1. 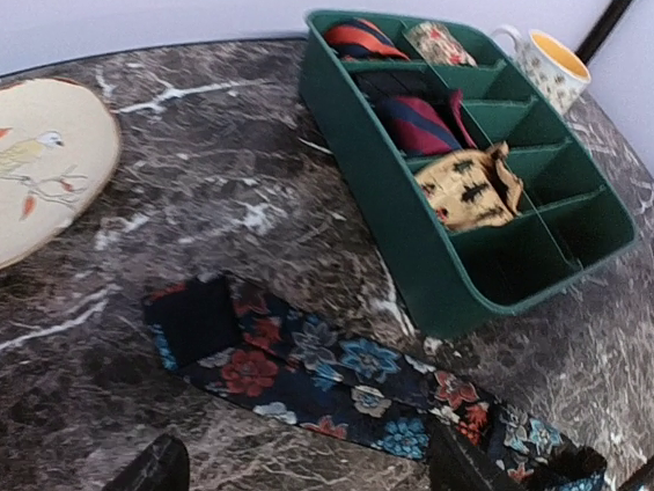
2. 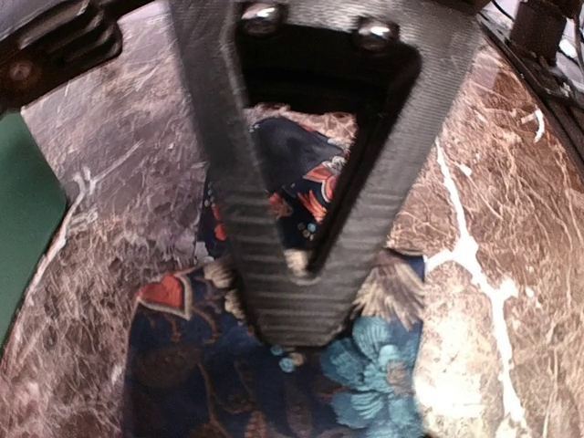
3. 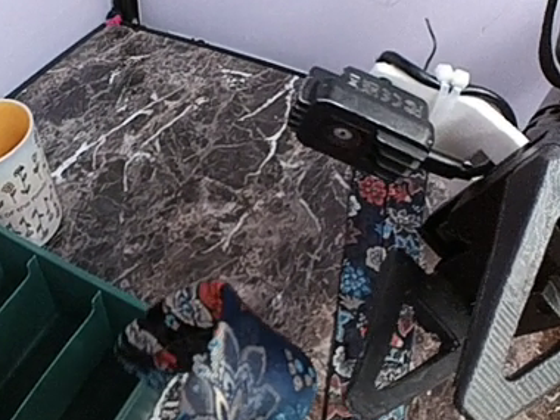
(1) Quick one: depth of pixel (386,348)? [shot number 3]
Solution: Close to 21.2 cm.
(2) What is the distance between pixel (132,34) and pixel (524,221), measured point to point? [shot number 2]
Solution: About 50.9 cm, straight-line.
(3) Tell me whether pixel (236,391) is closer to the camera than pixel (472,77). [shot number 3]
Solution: yes
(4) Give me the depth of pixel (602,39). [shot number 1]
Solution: It's 62.2 cm away.
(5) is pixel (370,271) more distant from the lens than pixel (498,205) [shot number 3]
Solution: yes
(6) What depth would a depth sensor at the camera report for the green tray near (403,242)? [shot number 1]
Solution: 26.4 cm or so.
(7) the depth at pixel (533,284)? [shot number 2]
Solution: Around 11.4 cm.
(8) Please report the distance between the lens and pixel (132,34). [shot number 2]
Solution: It's 37.2 cm away.
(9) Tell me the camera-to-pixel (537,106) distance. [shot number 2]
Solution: About 19.9 cm.
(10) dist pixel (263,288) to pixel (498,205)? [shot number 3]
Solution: Approximately 27.2 cm.
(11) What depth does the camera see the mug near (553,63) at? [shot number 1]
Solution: 34.2 cm from the camera.
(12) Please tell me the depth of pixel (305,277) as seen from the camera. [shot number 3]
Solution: About 43.5 cm.
